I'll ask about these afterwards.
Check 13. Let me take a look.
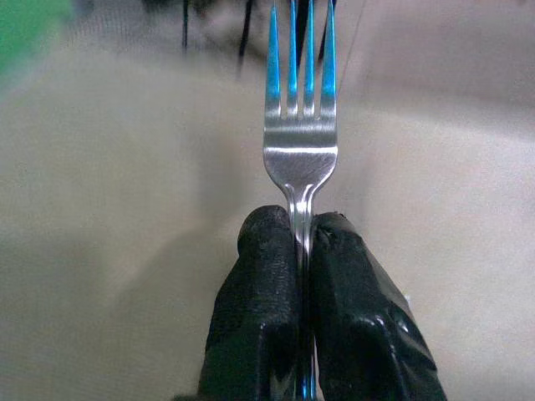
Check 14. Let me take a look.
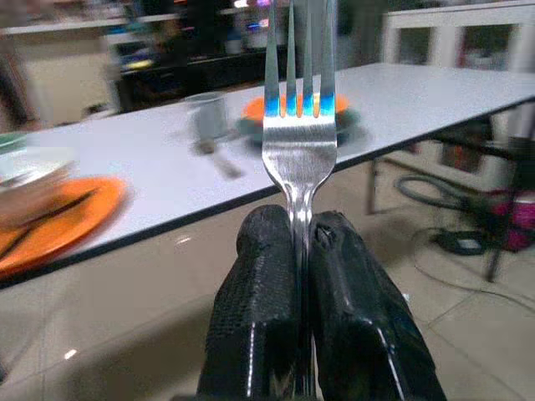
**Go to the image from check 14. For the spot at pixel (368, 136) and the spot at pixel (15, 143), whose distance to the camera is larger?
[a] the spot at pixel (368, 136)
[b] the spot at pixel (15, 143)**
a

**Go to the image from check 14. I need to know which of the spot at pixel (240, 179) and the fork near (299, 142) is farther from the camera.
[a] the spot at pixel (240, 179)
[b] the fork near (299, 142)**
a

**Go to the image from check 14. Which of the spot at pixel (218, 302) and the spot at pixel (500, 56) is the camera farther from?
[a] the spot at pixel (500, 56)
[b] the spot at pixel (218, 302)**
a

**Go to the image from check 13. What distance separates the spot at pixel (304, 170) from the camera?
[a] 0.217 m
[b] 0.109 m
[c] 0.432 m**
b

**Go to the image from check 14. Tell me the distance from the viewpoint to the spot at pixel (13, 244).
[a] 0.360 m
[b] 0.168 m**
a

